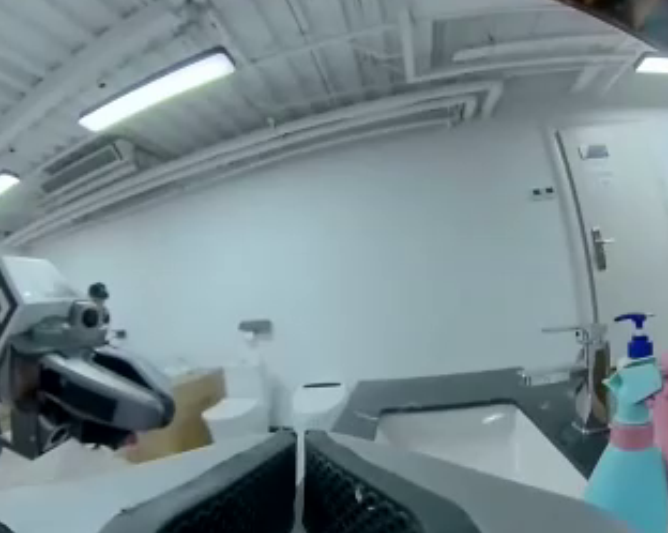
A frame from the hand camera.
- In this photo, does the spot at 80,99 lie less than 1 m from the point the shot was taken from?
= no
- Seen from the camera, which is farther off, the spot at 174,245 or the spot at 478,300?
= spot at 174,245
- What depth does the camera see the spot at 277,330 at? Use meters. Digits only.
= 2.7
- Would the spot at 193,414 be more than 1 m from the camera in this shot?
= yes
